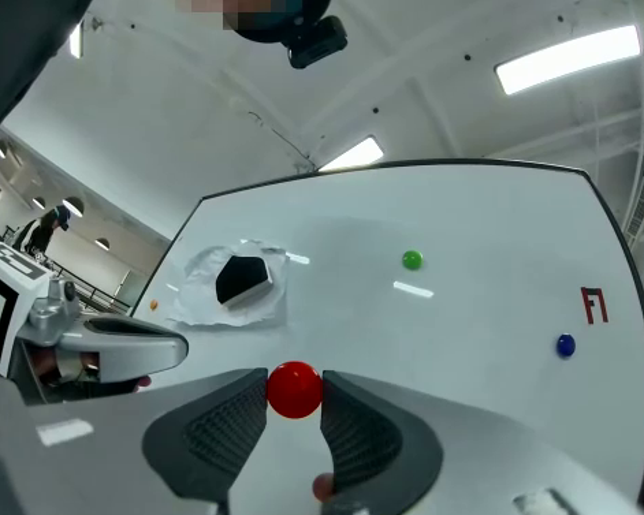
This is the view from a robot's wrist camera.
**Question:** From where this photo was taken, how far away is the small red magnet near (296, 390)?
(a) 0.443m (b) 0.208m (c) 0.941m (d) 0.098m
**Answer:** (d) 0.098m

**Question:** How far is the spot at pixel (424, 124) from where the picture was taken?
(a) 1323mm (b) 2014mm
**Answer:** (b) 2014mm

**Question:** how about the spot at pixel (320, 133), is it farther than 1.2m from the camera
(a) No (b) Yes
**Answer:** (b) Yes

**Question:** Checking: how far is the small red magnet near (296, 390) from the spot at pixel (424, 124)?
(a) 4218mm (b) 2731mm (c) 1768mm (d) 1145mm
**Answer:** (b) 2731mm

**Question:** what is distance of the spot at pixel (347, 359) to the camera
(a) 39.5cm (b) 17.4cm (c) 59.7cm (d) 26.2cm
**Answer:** (d) 26.2cm

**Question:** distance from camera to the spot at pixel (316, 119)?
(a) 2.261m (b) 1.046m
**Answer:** (a) 2.261m

